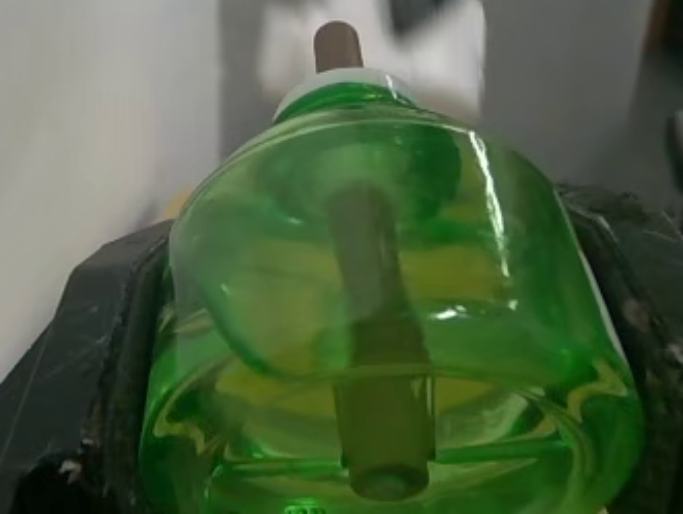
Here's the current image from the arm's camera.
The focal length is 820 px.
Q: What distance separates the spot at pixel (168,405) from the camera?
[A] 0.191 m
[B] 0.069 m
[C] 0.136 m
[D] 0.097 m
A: B
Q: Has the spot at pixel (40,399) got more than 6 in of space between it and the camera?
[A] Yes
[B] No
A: B
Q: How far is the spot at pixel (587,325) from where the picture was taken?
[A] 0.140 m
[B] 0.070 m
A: B
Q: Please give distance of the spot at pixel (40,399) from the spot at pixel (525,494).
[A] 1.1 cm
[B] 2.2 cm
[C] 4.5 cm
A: C
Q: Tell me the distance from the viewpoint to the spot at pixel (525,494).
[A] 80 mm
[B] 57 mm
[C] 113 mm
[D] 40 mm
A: A
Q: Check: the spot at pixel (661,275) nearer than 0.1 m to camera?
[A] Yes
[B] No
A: A
